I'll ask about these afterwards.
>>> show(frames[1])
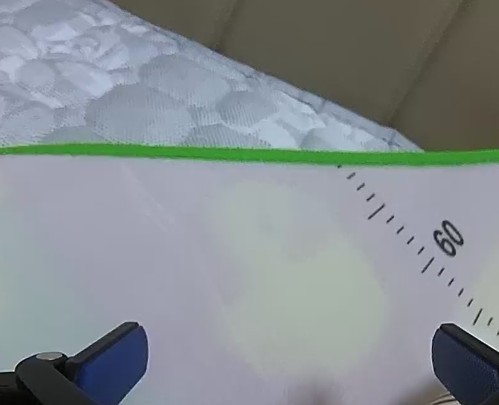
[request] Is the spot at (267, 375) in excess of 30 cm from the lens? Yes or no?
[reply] no
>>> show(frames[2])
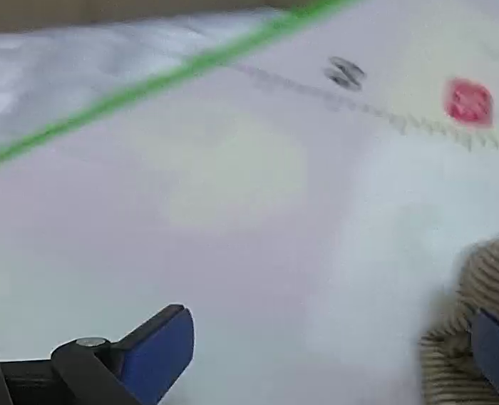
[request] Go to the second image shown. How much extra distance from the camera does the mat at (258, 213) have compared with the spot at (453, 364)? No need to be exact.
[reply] Approximately 8 cm.
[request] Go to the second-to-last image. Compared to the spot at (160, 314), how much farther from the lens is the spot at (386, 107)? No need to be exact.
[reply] The spot at (386, 107) is farther by 23 cm.
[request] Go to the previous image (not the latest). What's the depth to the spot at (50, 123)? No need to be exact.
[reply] 26 cm from the camera.
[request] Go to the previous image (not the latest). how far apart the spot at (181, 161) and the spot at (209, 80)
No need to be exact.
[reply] About 13 cm, straight-line.
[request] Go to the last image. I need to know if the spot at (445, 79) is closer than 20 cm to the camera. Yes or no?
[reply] no
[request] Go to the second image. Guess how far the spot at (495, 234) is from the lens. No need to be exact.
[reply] Depth: 28 cm.
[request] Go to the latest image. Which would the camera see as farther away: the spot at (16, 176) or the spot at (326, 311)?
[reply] It's the spot at (16, 176).
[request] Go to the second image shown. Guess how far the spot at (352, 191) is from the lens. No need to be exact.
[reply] 30 cm or so.
